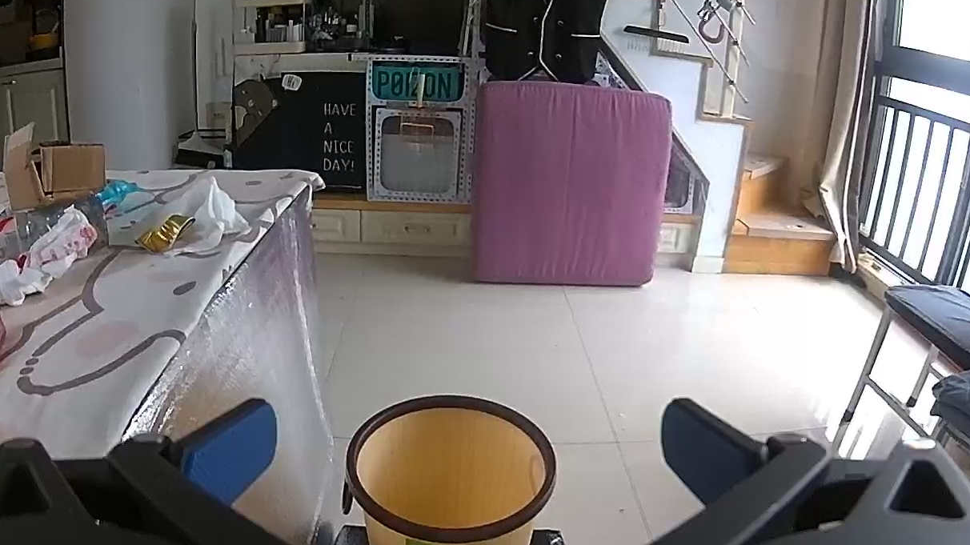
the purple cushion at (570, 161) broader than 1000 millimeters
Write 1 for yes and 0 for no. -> 0
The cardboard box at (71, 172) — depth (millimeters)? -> About 508 millimeters.
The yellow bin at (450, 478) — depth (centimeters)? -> About 82.4 centimeters.
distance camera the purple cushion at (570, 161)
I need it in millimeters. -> About 2139 millimeters.
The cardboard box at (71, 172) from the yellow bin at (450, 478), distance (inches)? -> About 25.2 inches.
